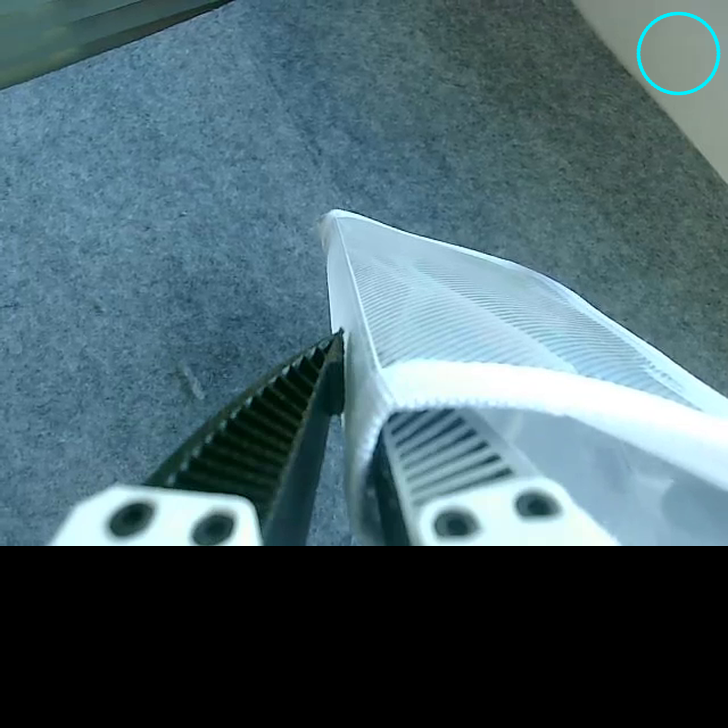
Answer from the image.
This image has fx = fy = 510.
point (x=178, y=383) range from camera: 13 inches.
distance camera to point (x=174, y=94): 16 inches.
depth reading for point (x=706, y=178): 18 inches.
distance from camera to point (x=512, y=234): 16 inches.
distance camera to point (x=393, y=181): 16 inches.
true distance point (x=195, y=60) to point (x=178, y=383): 10 inches.
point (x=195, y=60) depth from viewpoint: 17 inches.
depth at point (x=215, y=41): 17 inches.
